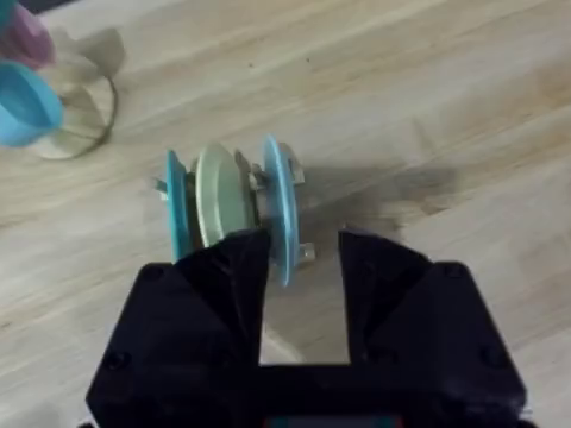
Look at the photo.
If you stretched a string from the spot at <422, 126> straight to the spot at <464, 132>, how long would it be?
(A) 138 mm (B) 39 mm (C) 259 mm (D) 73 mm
B
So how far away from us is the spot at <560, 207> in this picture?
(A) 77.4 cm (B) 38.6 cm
B
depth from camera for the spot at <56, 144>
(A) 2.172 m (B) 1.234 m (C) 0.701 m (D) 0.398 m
D
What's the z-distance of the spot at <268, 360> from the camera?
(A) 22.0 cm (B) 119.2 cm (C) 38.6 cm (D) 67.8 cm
C
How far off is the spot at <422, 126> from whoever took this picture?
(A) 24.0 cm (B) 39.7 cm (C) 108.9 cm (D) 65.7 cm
B
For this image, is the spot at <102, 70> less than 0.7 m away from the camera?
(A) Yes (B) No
A
